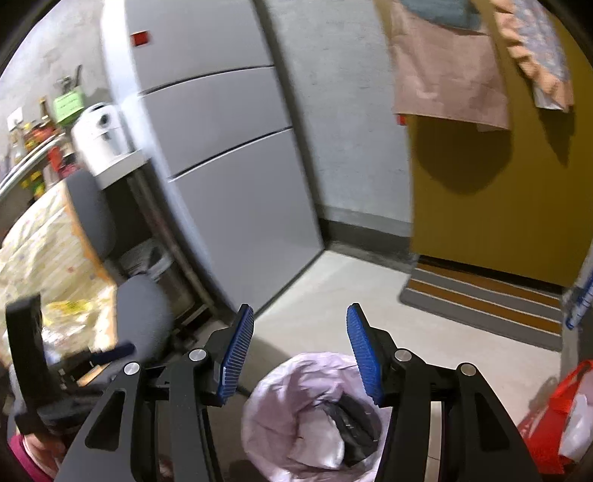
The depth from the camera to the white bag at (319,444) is 34.1 cm.
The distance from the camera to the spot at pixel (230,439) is 47.4 cm.
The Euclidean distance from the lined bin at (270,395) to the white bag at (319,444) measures 16.5 cm.
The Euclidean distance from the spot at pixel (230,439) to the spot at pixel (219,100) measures 101.7 cm.
